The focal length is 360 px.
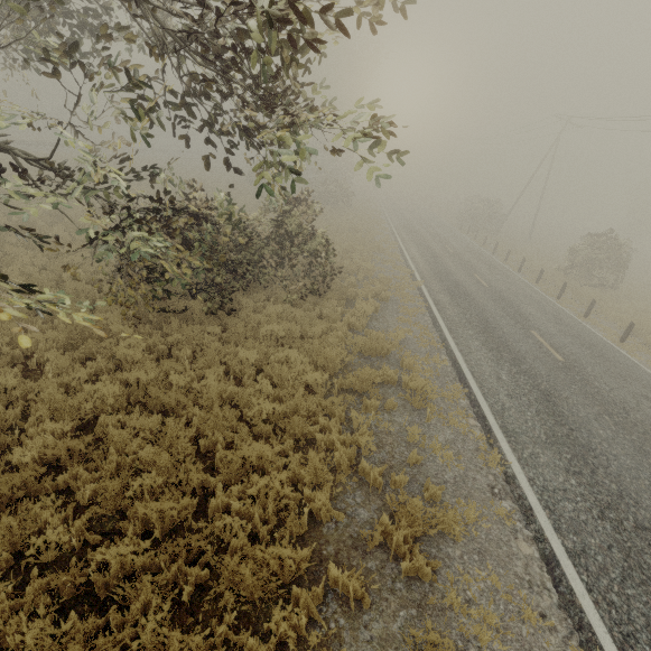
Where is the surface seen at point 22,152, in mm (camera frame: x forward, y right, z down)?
(6011, -5313, -3029)

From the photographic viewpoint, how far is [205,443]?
21.0ft

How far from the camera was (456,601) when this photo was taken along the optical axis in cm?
482

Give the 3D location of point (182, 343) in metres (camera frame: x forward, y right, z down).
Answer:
(8.94, -3.64, 0.45)

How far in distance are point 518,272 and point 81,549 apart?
26481 millimetres

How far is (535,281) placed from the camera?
22913 mm

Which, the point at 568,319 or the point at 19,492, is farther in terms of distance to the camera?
the point at 568,319

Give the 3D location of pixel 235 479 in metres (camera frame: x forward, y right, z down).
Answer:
(5.89, -1.48, 2.51)

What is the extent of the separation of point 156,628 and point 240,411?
156 inches

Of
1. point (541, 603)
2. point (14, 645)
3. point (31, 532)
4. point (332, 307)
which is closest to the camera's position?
point (14, 645)

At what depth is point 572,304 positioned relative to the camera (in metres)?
19.7

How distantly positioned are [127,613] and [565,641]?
5341mm

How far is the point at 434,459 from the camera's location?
7.19m

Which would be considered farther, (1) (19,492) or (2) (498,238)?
(2) (498,238)

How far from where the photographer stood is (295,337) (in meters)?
10.5

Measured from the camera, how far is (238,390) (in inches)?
307

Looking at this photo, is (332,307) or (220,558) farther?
(332,307)

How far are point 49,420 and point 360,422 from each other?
571cm

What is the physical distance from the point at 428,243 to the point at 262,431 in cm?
2306

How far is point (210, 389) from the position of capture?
720cm

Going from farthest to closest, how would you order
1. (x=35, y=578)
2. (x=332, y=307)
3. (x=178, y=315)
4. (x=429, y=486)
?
(x=332, y=307)
(x=178, y=315)
(x=429, y=486)
(x=35, y=578)

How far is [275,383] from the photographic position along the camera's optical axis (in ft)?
28.4

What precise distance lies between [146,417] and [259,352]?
9.61 ft
